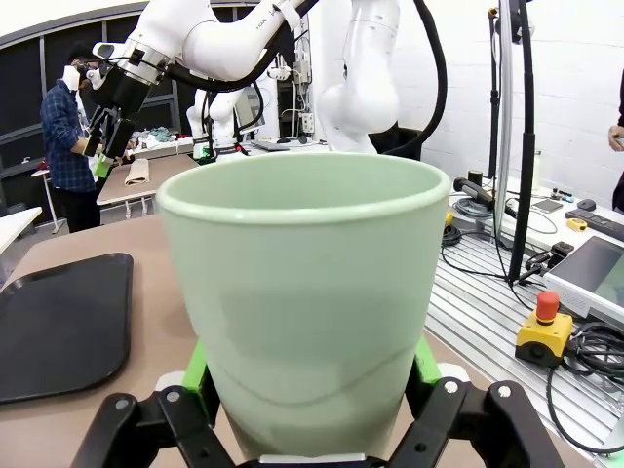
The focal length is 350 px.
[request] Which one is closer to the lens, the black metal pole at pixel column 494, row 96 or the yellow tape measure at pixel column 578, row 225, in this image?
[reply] yellow tape measure
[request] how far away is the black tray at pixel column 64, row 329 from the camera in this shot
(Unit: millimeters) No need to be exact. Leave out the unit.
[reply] 371
